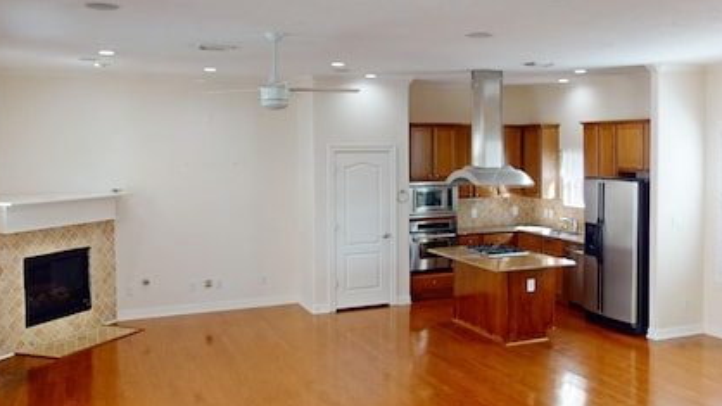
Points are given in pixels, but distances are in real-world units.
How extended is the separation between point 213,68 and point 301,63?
3.69 feet

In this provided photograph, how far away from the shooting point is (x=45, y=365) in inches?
269

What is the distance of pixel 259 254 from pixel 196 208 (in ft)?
3.24

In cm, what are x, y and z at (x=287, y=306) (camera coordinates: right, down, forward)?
(-91, 130, 883)

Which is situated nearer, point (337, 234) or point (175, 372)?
point (175, 372)

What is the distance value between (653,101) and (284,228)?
15.5ft

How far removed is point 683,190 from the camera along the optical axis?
701cm

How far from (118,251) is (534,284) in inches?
189

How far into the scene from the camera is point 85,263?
26.4ft

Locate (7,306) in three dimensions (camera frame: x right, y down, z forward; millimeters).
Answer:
(-3469, 1013, 7154)

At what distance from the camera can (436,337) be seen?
7.26 meters

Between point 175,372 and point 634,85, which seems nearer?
point 175,372

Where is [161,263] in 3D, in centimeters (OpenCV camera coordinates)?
(-237, 72, 848)

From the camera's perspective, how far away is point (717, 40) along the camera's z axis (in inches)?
202

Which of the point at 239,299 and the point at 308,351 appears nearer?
the point at 308,351

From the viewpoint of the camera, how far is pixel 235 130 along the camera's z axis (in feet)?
28.3

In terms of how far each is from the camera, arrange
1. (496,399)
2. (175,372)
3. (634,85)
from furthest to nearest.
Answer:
(634,85) → (175,372) → (496,399)

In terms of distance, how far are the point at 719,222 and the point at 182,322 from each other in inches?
240

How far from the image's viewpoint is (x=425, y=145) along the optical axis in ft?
30.1

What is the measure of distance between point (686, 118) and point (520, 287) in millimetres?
2520

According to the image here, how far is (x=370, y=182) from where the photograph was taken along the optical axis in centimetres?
858

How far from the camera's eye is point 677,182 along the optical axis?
6976mm

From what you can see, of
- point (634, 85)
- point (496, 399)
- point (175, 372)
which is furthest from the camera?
point (634, 85)
